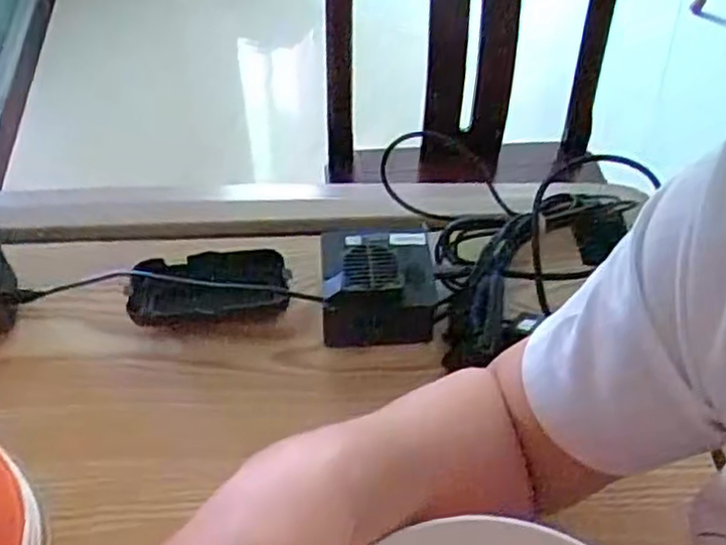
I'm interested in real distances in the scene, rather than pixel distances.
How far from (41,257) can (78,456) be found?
167mm

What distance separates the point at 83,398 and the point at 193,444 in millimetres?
83

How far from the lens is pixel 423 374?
1.668 feet

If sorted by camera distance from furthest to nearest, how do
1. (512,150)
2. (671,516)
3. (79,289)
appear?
(512,150)
(79,289)
(671,516)

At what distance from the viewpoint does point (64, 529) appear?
43.4 cm

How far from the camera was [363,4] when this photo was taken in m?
1.20

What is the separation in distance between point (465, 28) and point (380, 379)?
2.450 ft

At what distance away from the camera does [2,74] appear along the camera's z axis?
2164 millimetres

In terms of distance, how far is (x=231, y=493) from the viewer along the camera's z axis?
24.2 centimetres

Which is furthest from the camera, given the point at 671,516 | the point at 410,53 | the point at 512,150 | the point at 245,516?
the point at 410,53

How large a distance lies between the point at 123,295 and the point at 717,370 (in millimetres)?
387

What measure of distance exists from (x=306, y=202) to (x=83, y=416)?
24.4 centimetres

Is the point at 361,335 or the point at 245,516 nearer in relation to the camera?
the point at 245,516

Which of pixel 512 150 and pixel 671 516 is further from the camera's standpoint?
pixel 512 150

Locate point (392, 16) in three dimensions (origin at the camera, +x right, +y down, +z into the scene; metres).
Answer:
(0.052, -0.452, 1.319)

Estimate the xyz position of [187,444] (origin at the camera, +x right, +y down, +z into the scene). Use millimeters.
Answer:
(-111, 110, 472)

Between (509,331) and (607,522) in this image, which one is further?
(509,331)

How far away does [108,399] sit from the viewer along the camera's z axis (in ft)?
1.61

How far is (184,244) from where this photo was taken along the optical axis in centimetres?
57.6

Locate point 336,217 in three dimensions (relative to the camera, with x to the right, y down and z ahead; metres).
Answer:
(-0.021, -0.045, 0.609)

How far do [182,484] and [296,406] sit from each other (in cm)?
8.8

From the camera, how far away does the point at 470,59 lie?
1.16 meters

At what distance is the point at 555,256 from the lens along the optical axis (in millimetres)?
569
